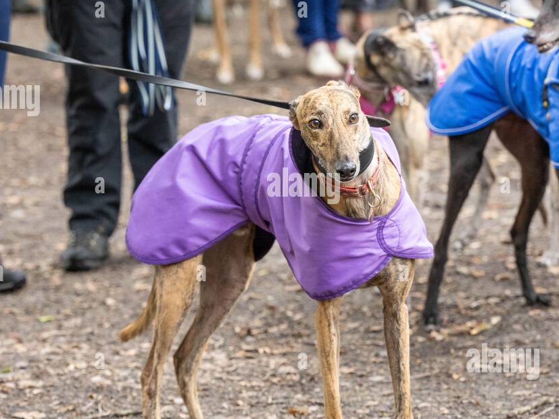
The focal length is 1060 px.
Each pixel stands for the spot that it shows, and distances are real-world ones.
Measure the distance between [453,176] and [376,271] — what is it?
1.73 meters

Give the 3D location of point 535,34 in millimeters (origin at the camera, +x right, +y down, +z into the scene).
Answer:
(973, -668, 4031)

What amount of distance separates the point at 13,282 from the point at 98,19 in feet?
4.72

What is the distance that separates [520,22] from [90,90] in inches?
93.5

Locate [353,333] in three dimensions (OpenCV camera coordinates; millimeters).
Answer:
(349, 582, 4970)

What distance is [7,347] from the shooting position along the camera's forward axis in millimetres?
4959

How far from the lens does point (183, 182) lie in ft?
11.9

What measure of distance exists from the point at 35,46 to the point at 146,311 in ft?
25.8

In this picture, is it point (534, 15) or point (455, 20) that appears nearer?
point (455, 20)

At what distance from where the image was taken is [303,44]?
1028cm

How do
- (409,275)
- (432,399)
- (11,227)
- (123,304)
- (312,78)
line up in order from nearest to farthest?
1. (409,275)
2. (432,399)
3. (123,304)
4. (11,227)
5. (312,78)

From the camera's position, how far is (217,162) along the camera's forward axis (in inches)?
143

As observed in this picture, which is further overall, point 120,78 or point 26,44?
point 26,44

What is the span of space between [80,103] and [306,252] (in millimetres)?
2828

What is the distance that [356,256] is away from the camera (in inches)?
128

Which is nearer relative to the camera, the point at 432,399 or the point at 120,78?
the point at 432,399

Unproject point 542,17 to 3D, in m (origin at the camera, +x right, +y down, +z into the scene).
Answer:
(1.02, -0.74, 4.09)

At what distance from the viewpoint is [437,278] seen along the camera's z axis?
4.93 m

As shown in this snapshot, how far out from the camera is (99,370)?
470 cm

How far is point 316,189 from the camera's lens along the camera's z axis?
3247 mm

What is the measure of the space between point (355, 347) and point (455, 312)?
23.4 inches

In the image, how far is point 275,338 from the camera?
16.3 feet

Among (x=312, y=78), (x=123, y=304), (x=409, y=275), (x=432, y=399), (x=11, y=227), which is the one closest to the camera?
(x=409, y=275)
